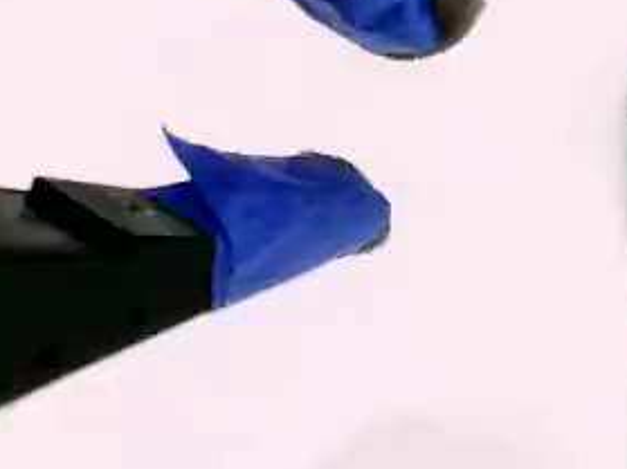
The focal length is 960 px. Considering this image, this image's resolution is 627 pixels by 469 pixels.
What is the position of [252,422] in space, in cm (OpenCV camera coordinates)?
(-1.5, 5.3, 25.2)

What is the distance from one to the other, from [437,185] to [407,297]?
0.106ft

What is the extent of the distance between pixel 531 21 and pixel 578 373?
102 mm

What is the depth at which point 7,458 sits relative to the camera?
32.2 cm

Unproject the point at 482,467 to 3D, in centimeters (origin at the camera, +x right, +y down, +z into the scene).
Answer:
(3.5, 5.4, 19.8)

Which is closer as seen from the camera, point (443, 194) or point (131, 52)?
point (443, 194)

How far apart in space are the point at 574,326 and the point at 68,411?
17.5cm

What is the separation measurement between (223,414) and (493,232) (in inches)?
3.64

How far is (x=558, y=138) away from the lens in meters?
0.217

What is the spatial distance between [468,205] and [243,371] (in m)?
0.080

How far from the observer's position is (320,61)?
11.46 inches

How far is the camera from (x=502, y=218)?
22.0 cm

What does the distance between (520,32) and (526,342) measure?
0.090 metres

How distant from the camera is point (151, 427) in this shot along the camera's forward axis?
27.9 cm

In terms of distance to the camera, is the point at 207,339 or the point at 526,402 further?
the point at 207,339

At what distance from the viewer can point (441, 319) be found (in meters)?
0.221

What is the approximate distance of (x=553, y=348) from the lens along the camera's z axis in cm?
19.7

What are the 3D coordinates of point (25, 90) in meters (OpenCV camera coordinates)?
(-0.113, -0.064, 0.415)

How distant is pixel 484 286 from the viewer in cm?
21.6

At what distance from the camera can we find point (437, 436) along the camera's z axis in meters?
0.209

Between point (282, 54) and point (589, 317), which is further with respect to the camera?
point (282, 54)
